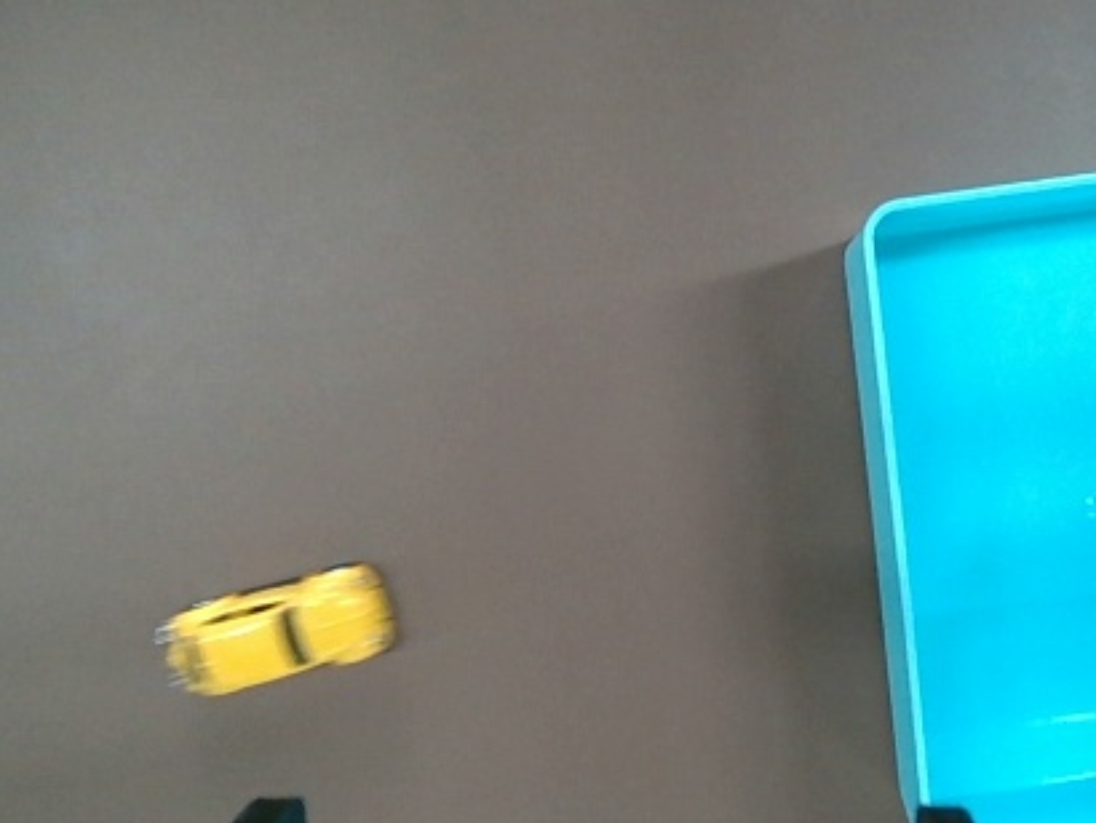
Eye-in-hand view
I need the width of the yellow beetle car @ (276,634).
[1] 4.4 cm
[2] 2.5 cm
1
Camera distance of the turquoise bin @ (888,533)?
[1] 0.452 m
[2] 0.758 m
1
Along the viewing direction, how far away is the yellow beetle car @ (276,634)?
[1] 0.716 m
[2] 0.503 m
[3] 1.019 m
2
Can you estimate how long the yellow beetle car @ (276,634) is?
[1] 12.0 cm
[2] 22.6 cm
1
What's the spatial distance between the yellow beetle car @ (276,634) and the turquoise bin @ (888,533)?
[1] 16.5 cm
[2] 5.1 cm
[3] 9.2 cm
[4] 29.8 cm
4
